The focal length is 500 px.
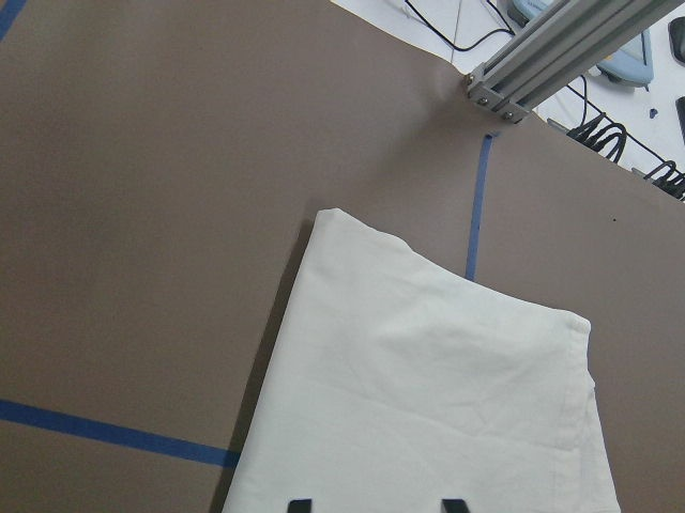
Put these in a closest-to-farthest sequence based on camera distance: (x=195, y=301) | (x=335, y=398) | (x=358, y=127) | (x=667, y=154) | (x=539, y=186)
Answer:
1. (x=195, y=301)
2. (x=335, y=398)
3. (x=358, y=127)
4. (x=539, y=186)
5. (x=667, y=154)

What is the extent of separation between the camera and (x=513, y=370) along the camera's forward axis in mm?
433

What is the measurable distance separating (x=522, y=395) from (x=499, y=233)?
5.86 inches

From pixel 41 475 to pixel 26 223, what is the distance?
0.480 feet

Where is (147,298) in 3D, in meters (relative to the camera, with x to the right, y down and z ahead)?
(-0.126, 0.025, 0.320)

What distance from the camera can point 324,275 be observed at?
1.240 ft

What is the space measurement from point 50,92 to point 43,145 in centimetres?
4.0

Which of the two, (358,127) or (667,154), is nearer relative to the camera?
(358,127)

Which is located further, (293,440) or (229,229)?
(229,229)

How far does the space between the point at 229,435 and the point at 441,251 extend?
0.231 m

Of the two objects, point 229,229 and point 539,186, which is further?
point 539,186

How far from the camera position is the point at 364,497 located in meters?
0.344

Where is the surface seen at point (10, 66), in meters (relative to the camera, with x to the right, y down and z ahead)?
(-0.218, -0.127, 0.324)

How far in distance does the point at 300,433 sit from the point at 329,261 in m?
0.126

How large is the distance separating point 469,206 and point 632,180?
26.2 cm

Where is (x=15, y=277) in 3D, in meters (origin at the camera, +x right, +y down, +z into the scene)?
(-0.193, 0.011, 0.293)

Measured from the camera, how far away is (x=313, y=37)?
17.31 inches

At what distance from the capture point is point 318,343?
360 millimetres

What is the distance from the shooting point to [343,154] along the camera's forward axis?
0.419 m

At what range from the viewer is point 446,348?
0.408 m

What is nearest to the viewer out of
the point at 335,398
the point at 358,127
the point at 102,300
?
the point at 102,300

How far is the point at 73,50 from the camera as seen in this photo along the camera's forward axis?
1.132 ft

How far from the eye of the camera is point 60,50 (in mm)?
341
